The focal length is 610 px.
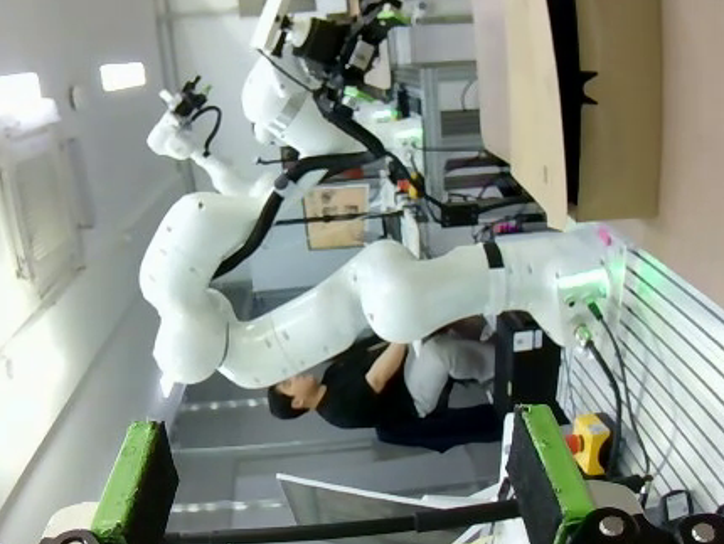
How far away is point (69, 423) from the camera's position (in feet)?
9.44

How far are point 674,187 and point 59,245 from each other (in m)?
3.02

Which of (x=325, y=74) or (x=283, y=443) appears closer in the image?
(x=325, y=74)

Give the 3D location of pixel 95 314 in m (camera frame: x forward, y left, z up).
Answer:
(3.346, 1.552, -0.248)

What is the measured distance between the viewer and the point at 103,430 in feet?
10.79

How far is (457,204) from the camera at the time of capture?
2428 millimetres

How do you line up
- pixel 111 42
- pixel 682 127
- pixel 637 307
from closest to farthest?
1. pixel 682 127
2. pixel 637 307
3. pixel 111 42

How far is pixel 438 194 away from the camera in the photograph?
95.35 inches

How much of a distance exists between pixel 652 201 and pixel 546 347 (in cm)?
183.5

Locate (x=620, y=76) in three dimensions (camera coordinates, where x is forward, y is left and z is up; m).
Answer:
(0.502, -0.235, 0.173)

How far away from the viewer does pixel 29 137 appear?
8.656 feet

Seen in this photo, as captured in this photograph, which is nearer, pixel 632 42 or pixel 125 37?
pixel 632 42

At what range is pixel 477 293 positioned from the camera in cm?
91.4

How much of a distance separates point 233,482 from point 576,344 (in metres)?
3.98

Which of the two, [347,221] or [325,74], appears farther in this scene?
[347,221]

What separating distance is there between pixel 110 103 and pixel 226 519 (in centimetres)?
310.1

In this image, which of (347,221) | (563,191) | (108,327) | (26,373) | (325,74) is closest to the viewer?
(563,191)

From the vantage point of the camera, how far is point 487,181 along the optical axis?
2.95m

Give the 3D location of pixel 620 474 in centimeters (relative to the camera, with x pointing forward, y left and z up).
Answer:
(90.1, -42.4, -32.3)

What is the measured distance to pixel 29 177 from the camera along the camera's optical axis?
2.61 metres

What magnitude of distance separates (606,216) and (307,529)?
44.4 centimetres

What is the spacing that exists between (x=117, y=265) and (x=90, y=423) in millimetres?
1101

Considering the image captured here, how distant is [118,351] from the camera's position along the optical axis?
3673mm
